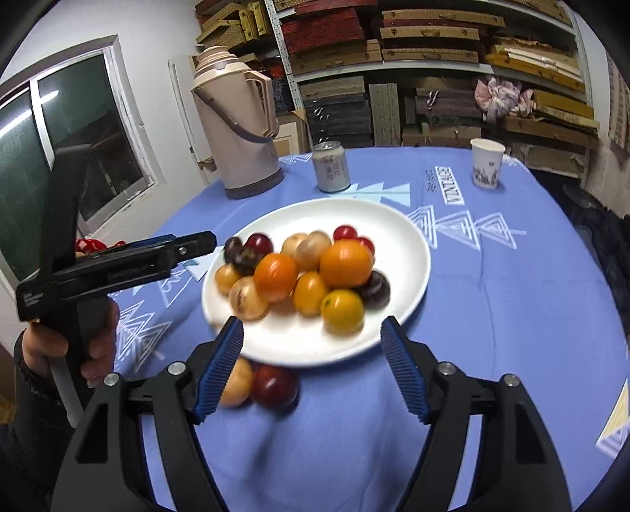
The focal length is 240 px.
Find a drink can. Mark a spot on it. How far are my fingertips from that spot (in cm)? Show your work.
Where the fingertips would meet: at (313, 326), depth ≈ 12.9 cm
Drink can: at (332, 167), depth ≈ 42.5 cm
Ahead = object depth - fingertip depth = 42.5 - 12.9 = 29.6 cm
Right of the fingertips ≈ 3.7 cm
Down from the fingertips ≈ -20.6 cm
Straight-line distance = √(ahead² + right² + down²) = √(29.6² + 3.7² + (-20.6)²) = 36.3 cm
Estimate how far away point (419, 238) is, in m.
0.25
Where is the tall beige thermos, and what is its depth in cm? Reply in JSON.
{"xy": [240, 130], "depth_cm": 43.6}
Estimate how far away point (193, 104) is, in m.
1.28
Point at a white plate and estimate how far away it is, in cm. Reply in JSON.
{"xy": [402, 244], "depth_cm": 27.1}
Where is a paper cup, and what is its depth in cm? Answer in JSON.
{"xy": [487, 164], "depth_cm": 32.8}
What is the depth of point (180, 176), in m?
1.36
